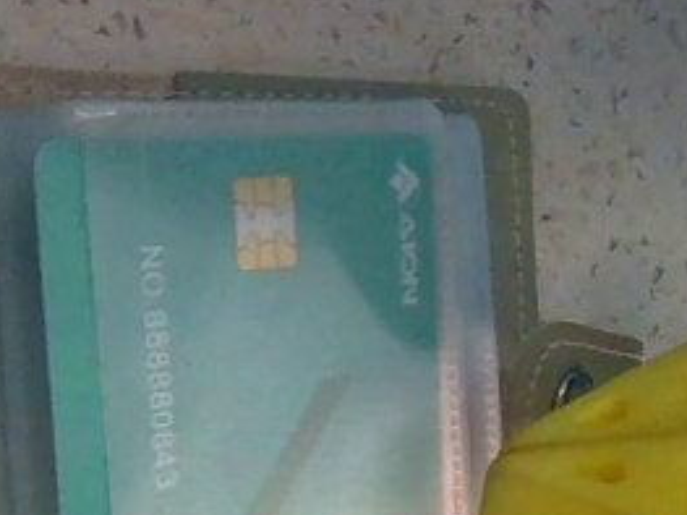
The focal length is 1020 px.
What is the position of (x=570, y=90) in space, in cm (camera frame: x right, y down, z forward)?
(3.7, -2.7, 16.9)

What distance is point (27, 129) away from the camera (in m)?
0.115

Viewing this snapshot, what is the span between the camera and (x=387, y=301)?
132 mm

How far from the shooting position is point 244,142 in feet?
0.391

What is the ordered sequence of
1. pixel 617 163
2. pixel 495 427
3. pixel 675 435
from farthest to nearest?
pixel 617 163 > pixel 495 427 > pixel 675 435

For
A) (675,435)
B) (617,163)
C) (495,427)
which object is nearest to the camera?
(675,435)

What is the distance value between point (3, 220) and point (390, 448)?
0.058 meters

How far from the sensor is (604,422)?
0.119 m

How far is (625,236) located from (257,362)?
0.082 m

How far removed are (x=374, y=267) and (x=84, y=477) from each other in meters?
0.045

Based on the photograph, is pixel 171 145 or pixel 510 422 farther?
pixel 510 422

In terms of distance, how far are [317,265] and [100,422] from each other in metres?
0.033

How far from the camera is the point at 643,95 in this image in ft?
0.587

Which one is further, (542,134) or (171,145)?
(542,134)

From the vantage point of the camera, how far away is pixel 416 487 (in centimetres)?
13.8

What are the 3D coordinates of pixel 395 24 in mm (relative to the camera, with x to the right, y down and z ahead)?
(7, -33, 149)

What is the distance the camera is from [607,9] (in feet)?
0.571

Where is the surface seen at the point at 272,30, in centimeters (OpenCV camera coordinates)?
(-1.0, -3.0, 13.7)

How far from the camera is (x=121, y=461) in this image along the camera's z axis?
0.363 ft

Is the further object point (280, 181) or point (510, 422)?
point (510, 422)

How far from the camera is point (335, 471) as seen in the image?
0.128 metres

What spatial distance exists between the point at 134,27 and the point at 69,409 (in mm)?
48
